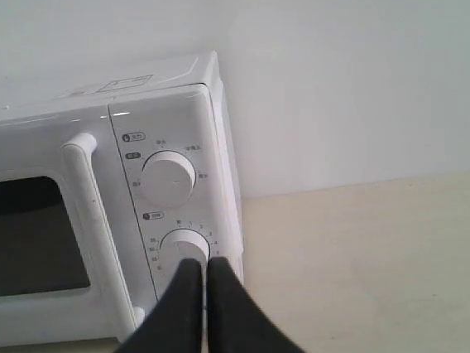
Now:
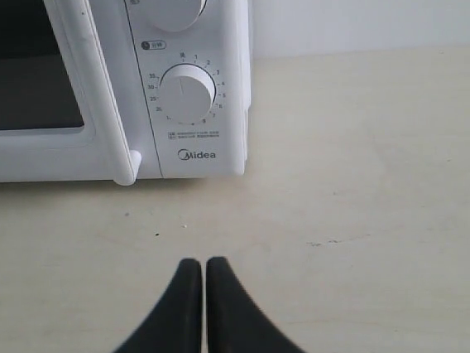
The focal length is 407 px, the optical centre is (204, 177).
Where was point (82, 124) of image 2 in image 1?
[88, 285]
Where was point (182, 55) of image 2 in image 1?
[178, 222]
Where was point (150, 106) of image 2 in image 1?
[151, 266]
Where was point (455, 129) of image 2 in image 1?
[433, 260]
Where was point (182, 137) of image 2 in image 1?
hidden
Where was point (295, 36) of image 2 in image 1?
[277, 177]
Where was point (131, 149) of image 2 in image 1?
[134, 305]
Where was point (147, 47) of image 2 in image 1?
[148, 218]
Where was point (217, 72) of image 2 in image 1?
[209, 234]
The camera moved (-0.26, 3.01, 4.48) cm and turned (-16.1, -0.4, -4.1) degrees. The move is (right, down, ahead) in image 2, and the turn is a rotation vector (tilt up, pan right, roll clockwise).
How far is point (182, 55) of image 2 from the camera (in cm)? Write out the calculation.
Same point in image 1: (178, 222)
Lens distortion: small
Corrected for the turn = (178, 222) rotated by (16.1, 0.4, 4.1) degrees = (182, 105)
Disparity in y = 105 − 55 = 50 px
Pixels from centre = 105 − 177 = -72 px
Depth = (focal length × move down − pixels from centre × move ahead) ÷ disparity = (407 × 3.01 − (-72) × 4.48) ÷ 50 = (1225.07 − (-322.56)) ÷ 50 = 1547.63 ÷ 50 = 31.0 cm
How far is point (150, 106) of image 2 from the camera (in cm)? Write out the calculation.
Same point in image 1: (151, 266)
Lens distortion: small
Corrected for the turn = (151, 266) rotated by (16.1, 0.4, 4.1) degrees = (153, 146)
Disparity in y = 146 − 106 = 40 px
Pixels from centre = 146 − 177 = -31 px
Depth = (focal length × move down − pixels from centre × move ahead) ÷ disparity = (407 × 3.01 − (-31) × 4.48) ÷ 40 = (1225.07 − (-138.88)) ÷ 40 = 1363.95 ÷ 40 = 34.1 cm
